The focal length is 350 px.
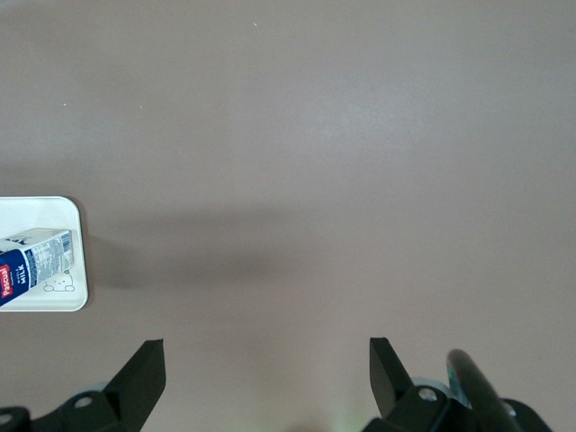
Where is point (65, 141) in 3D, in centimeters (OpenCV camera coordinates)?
(-40.1, -13.5, 61.6)

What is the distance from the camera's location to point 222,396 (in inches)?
27.32

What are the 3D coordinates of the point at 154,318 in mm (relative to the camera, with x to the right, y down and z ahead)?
(-262, 194, 669)

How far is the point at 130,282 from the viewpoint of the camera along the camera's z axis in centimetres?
65.8

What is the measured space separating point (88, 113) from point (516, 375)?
93.0 centimetres

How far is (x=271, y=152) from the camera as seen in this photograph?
0.608m

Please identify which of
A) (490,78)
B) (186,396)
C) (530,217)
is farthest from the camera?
(186,396)

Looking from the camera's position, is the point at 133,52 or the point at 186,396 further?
the point at 186,396

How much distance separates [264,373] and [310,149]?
17.35 inches

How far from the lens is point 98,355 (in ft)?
2.253

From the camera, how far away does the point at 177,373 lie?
0.688m

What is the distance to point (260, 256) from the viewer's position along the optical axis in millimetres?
641

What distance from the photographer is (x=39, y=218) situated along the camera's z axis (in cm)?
63.6

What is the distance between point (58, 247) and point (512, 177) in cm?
79.9

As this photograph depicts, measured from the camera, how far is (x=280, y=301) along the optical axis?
65.5cm

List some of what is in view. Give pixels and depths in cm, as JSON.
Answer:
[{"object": "tray", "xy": [54, 208], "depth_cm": 63.1}, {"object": "milk", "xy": [31, 262], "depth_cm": 54.1}]

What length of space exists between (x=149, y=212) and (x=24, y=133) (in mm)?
260

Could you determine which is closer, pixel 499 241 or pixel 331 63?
pixel 331 63
